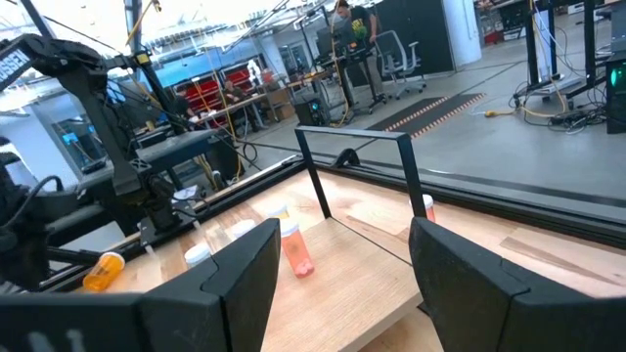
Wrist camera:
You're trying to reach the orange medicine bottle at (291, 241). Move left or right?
Measured against the claw, the orange medicine bottle at (291, 241) lies left.
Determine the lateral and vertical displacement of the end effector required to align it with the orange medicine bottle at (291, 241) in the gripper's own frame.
The alignment correction needed for the orange medicine bottle at (291, 241) in the tool frame is 3.8cm to the left and 13.6cm down.
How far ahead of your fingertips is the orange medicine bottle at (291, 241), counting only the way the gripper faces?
In the pointing direction, the distance still to close between the jaws and the orange medicine bottle at (291, 241) is 21.1cm.
